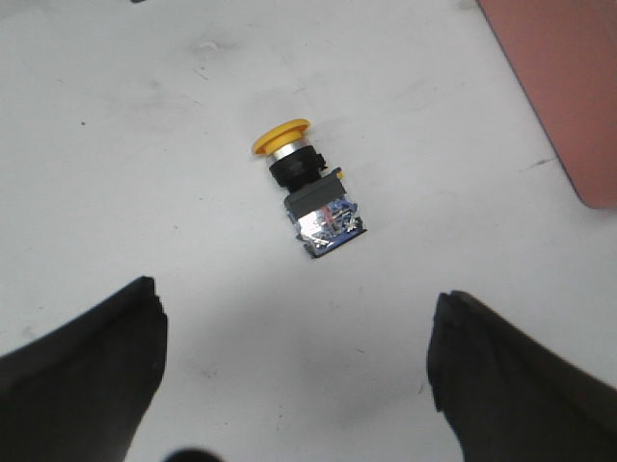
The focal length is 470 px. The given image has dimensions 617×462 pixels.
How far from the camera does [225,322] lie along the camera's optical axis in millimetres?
275

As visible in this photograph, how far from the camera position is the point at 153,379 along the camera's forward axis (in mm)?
110

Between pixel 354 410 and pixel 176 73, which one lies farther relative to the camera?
pixel 176 73

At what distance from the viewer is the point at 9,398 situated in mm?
64

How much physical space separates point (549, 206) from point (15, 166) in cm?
32.8

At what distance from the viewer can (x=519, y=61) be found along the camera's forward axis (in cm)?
30.9

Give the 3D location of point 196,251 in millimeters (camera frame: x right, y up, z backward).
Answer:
(-67, -25, -281)

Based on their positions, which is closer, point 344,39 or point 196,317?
point 196,317

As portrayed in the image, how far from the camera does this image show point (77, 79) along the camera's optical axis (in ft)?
0.964

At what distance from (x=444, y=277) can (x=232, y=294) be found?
0.129m

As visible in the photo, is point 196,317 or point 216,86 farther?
point 216,86

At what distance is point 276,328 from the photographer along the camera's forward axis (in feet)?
0.908

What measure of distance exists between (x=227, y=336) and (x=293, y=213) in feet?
0.268

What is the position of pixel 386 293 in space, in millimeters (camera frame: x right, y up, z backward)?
(47, -51, -286)

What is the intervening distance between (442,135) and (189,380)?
0.705ft

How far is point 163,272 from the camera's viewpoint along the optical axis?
0.277 metres

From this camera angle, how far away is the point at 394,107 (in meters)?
0.309

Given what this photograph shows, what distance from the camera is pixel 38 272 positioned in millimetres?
270

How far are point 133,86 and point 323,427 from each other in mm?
234

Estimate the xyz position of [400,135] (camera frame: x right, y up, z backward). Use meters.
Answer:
(0.059, 0.048, -0.306)

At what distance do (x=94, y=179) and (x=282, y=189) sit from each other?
112mm
